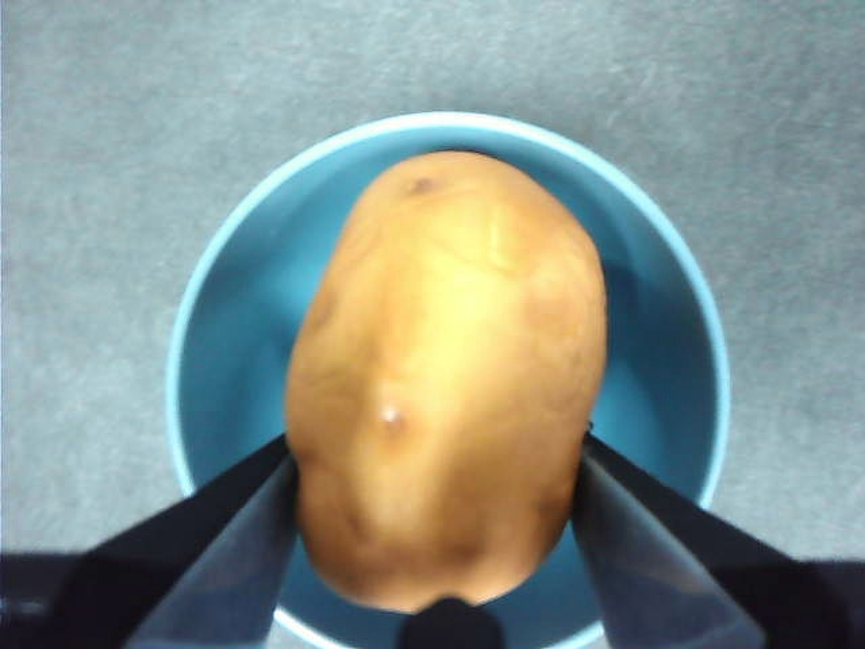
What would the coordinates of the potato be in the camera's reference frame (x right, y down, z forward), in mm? (0, 9, 91)
